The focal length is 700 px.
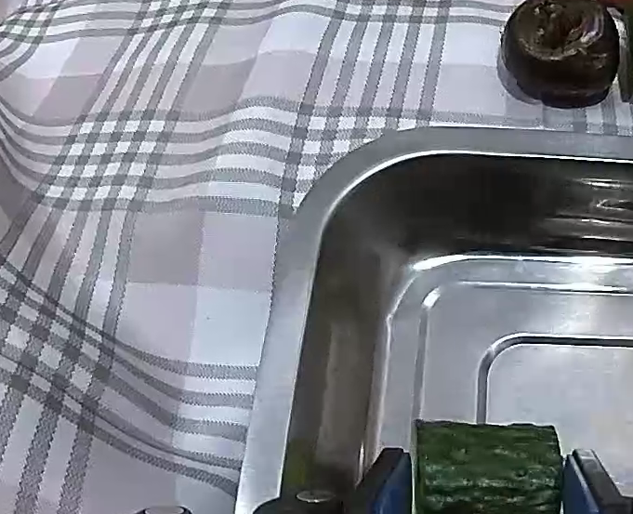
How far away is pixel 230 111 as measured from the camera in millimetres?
252

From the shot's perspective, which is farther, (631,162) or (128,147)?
(128,147)

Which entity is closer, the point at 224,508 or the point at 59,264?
the point at 224,508

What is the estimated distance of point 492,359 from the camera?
8.08 inches

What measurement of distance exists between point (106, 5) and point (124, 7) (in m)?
0.011

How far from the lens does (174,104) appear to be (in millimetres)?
261

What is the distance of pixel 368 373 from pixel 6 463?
10.9 centimetres

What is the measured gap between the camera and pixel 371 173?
0.698 ft

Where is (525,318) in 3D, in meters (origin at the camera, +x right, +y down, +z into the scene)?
(0.065, 0.019, 0.210)

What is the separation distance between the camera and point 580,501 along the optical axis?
0.114 m

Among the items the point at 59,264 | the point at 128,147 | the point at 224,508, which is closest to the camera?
the point at 224,508

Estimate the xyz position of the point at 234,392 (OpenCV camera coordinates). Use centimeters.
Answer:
(-2.5, 4.0, 20.5)

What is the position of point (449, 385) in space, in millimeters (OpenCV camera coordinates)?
(39, 39, 203)

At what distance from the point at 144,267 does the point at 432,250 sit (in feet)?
0.314

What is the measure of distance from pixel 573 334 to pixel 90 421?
0.145 meters

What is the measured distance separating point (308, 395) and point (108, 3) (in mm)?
226

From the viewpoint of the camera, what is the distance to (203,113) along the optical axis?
0.256 metres

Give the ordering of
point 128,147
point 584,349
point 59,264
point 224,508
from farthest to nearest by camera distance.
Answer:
1. point 128,147
2. point 59,264
3. point 584,349
4. point 224,508

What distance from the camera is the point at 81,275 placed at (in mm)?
227

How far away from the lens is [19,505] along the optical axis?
0.143 metres

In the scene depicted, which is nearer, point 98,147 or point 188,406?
point 188,406

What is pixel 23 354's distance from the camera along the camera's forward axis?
6.78 inches

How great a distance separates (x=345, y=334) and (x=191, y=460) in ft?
0.190
